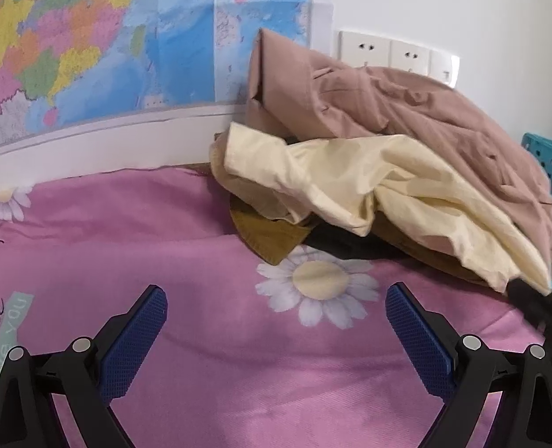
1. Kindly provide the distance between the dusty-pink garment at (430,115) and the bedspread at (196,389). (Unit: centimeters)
Close to 37.3 centimeters.
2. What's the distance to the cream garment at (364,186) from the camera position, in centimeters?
It's about 25.0 centimeters away.
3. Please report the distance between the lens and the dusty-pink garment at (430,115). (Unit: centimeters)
It's about 26.9 centimeters away.
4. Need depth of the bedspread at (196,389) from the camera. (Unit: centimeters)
The depth is 19.2 centimeters.
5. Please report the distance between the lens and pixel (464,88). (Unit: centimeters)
The depth is 39.6 centimeters.
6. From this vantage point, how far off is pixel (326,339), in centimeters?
Its depth is about 24.0 centimeters.
